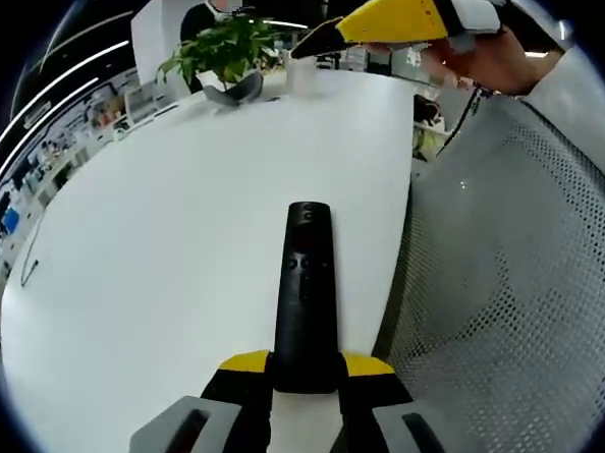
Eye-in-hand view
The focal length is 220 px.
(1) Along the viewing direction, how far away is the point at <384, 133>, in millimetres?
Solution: ~337 millimetres.
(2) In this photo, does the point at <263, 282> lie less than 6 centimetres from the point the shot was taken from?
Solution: No.
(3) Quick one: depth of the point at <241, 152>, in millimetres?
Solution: ~302 millimetres.
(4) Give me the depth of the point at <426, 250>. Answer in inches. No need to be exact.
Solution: ~7 inches.
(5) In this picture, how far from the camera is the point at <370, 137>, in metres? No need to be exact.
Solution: ~0.32 metres.
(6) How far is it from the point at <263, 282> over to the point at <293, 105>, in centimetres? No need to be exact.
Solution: ~46 centimetres.
